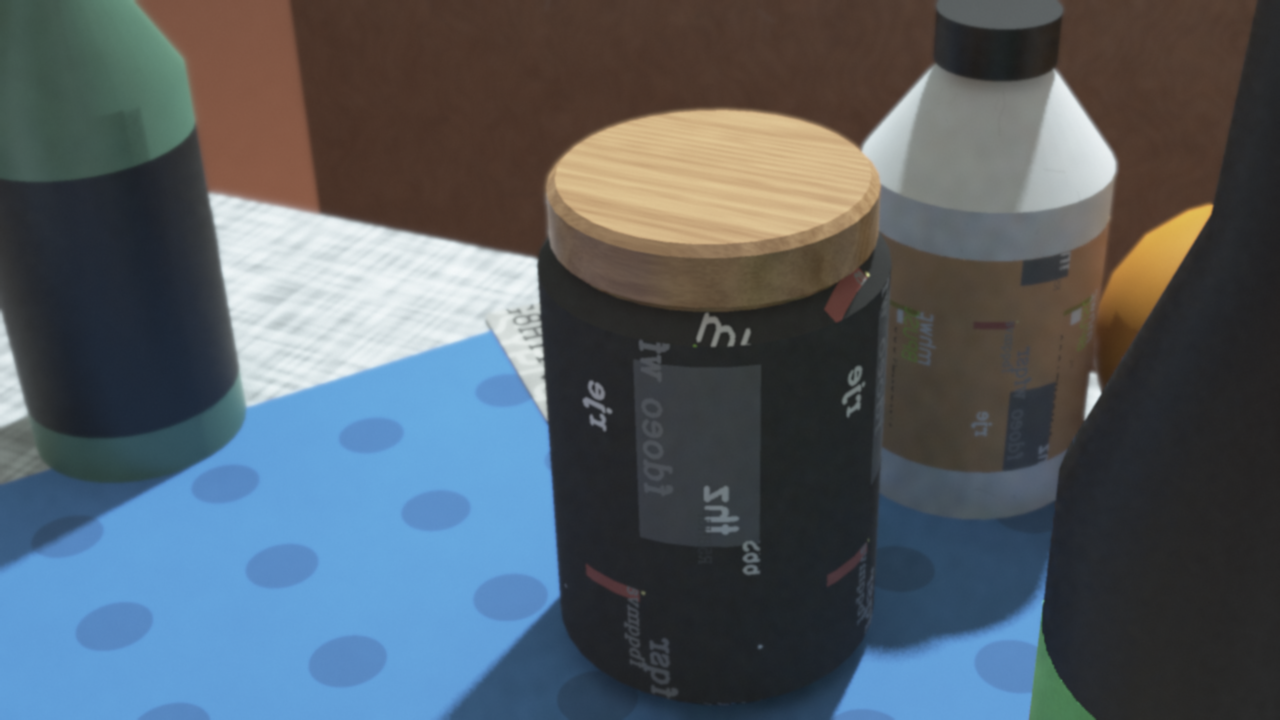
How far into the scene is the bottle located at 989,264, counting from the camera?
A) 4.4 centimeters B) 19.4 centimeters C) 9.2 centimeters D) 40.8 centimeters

D

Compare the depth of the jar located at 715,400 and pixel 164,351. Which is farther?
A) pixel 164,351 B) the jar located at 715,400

A

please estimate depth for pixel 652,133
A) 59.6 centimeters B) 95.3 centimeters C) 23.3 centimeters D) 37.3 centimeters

D

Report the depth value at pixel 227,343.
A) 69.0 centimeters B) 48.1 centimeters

B

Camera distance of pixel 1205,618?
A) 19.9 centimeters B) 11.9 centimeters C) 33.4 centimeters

A

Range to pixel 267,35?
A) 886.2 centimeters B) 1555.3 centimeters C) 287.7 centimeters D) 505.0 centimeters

C

